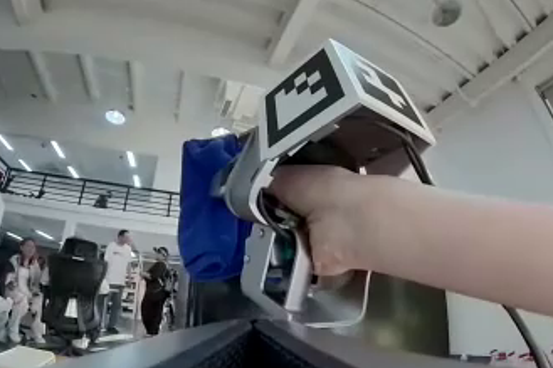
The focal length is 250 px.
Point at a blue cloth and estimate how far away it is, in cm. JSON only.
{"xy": [214, 236], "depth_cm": 22.8}
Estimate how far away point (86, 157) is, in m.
5.017
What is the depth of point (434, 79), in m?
2.077
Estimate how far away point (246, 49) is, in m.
1.818
